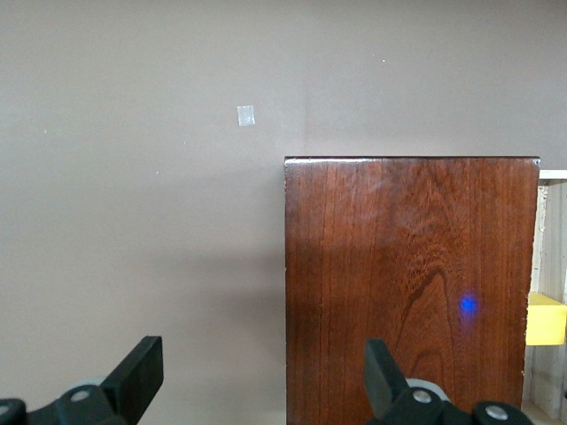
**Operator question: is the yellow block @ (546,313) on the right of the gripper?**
yes

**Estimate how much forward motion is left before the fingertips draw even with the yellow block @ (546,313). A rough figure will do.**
23 cm

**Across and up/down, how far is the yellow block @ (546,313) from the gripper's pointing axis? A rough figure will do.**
32 cm to the right, 7 cm down

